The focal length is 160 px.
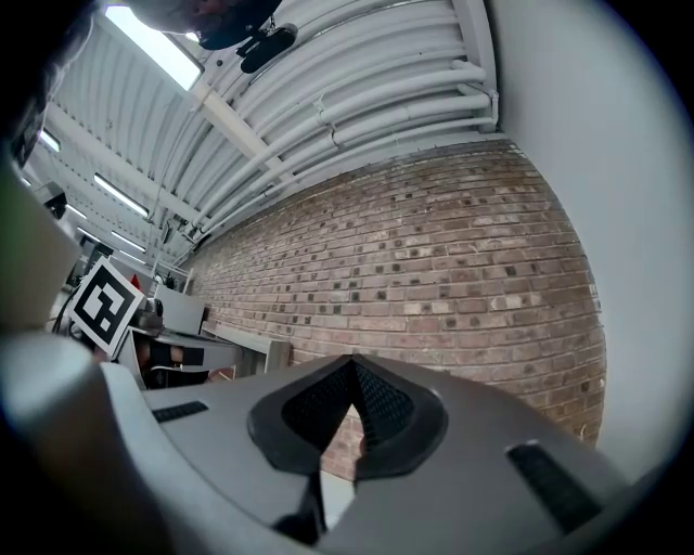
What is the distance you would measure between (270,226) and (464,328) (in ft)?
4.87

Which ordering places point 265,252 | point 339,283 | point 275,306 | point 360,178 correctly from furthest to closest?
point 265,252 → point 360,178 → point 275,306 → point 339,283

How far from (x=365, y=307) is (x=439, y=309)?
285mm

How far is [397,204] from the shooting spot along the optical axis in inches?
31.43

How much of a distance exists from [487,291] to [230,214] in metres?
2.29

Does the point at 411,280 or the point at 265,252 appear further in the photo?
the point at 265,252

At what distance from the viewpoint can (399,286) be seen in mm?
636

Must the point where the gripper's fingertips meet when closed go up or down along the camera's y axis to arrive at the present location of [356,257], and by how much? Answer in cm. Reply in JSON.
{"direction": "up", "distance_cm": 13.8}

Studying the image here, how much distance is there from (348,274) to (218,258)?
6.022 ft

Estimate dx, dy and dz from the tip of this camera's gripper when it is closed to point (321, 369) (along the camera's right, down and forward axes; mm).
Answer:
(-10, 2, -19)

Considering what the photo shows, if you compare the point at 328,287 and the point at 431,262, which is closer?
the point at 431,262

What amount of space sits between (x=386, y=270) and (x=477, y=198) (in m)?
0.56

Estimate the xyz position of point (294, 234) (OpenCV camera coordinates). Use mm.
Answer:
(-387, -280, 1080)

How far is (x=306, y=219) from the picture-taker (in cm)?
108.8

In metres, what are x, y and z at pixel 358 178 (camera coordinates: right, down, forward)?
(0.054, -0.667, 1.031)

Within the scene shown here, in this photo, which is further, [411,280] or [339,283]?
[339,283]

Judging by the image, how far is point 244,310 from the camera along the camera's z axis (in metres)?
1.03

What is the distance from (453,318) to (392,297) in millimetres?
241

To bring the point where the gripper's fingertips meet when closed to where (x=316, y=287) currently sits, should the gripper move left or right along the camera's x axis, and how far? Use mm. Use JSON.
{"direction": "left", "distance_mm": 167}

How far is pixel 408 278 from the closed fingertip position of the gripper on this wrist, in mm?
580

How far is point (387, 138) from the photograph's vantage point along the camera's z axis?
2.756ft

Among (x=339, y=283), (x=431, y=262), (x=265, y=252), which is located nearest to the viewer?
(x=431, y=262)

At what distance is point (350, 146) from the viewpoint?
95.3 cm

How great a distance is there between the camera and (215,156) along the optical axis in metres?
1.21

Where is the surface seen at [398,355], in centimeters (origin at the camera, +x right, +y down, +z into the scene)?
(17.2, 28.7, 54.2)

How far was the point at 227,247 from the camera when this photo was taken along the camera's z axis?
1639 millimetres

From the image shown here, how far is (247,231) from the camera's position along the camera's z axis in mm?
1499
